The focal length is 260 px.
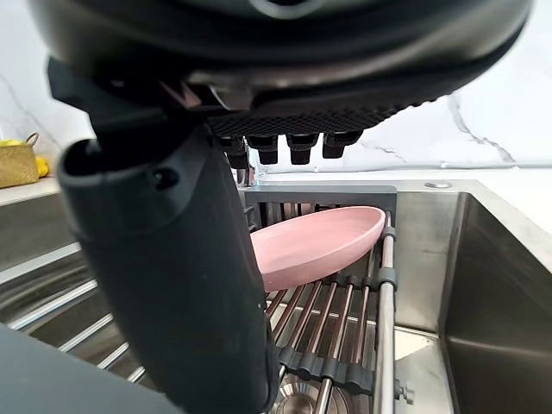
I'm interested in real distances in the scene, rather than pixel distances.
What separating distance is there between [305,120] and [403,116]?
1.397 feet

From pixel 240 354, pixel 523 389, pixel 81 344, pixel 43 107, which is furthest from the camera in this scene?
pixel 43 107

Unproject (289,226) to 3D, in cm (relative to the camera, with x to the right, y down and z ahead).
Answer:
(1.0, 1.9, 34.5)

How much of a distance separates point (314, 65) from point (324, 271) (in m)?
0.16

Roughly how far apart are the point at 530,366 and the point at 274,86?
0.628ft

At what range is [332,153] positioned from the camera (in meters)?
0.14

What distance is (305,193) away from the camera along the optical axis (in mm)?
368

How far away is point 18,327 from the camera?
18.0cm

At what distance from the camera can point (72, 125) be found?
0.71 meters

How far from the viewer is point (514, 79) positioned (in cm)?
36.5

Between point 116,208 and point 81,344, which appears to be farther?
point 81,344

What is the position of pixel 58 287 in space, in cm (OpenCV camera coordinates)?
(-18.0, 6.0, 20.8)

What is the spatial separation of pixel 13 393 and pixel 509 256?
0.28 meters

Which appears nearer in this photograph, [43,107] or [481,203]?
[481,203]

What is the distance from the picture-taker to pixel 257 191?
1.321 feet

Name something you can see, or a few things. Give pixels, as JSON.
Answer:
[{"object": "plate", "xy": [320, 241]}]

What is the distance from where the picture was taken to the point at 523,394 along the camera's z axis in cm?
13.5

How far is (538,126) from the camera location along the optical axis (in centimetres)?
36.9
